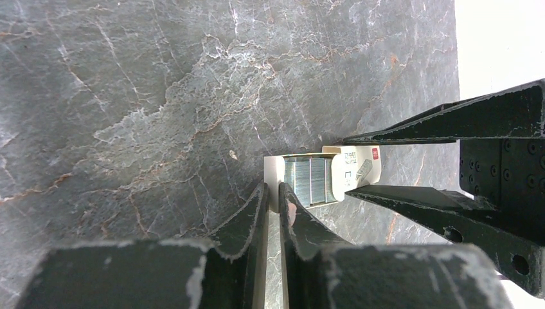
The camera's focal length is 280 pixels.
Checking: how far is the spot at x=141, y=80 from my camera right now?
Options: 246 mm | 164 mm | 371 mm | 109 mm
109 mm
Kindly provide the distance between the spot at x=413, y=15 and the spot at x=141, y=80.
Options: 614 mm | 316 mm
316 mm
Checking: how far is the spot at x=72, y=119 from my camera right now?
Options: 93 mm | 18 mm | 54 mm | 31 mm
93 mm
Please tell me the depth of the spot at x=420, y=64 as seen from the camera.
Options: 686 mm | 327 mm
327 mm
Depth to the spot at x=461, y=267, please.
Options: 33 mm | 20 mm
33 mm
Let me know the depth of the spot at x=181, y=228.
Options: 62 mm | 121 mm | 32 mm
121 mm
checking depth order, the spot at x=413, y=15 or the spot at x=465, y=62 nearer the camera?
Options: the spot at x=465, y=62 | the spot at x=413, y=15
the spot at x=413, y=15
